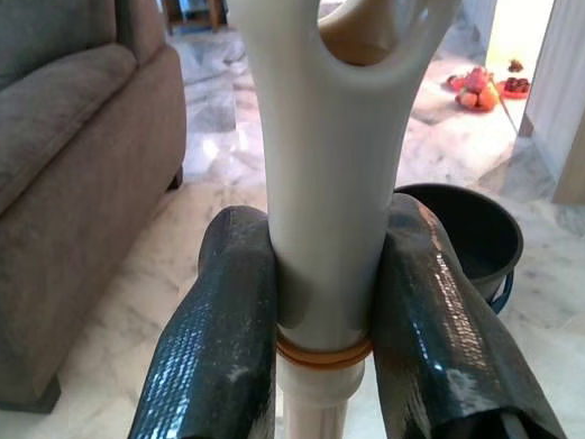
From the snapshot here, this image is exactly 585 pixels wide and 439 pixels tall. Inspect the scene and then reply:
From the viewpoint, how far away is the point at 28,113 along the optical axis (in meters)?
0.808

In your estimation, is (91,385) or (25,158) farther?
(91,385)

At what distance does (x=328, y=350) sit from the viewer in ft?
0.299

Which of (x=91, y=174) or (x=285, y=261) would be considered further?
(x=91, y=174)

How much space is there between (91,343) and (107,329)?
0.043m

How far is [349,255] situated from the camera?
77 millimetres

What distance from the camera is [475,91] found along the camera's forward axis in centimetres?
171.0

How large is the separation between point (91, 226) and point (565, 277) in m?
1.059

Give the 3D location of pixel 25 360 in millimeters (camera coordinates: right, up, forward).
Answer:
(-471, -249, 805)

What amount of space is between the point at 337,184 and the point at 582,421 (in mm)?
1001

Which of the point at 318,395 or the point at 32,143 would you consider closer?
the point at 318,395

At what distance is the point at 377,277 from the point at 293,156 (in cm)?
3.2

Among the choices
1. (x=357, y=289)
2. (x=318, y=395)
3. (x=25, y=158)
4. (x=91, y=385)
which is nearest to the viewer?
(x=357, y=289)

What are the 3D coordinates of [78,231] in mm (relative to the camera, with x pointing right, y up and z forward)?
(-411, -23, 870)

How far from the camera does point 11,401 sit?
0.868 meters

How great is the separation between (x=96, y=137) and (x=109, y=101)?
97 mm

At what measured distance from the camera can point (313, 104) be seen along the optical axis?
0.200ft

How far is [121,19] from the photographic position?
1031 millimetres

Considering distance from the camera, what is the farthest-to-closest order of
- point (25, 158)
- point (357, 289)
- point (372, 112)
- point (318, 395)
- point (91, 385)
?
point (91, 385), point (25, 158), point (318, 395), point (357, 289), point (372, 112)

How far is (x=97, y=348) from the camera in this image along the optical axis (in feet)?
3.340

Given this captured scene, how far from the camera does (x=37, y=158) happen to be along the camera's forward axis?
2.590 feet

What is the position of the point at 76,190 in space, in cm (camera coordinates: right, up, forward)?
(-40.8, 5.6, 85.6)

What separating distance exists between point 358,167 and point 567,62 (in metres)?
1.439
